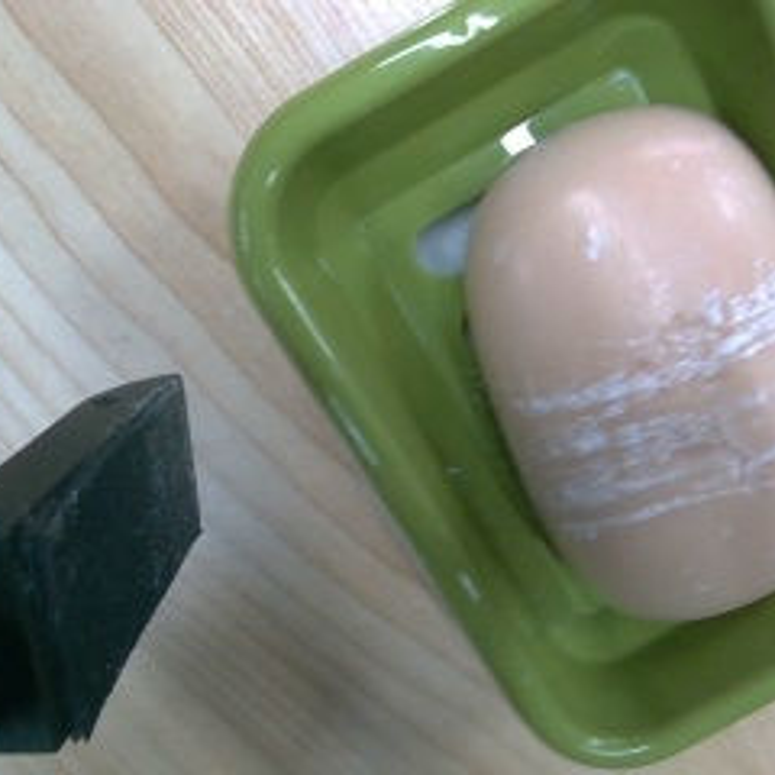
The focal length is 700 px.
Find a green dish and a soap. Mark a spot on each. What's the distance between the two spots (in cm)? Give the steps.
Green dish: pixel (385, 150), depth ≈ 11.9 cm
Soap: pixel (653, 327), depth ≈ 10.9 cm
Gap in the image plane ≈ 5.3 cm
Depth gap = 11.9 − 10.9 = 1.0 cm
Straight-line distance = √(gap in the image plane² + depth gap²) = √(5.3² + 1.0²) = 5.4 cm
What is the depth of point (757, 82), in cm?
10.9
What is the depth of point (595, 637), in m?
0.146
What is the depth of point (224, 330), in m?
0.141
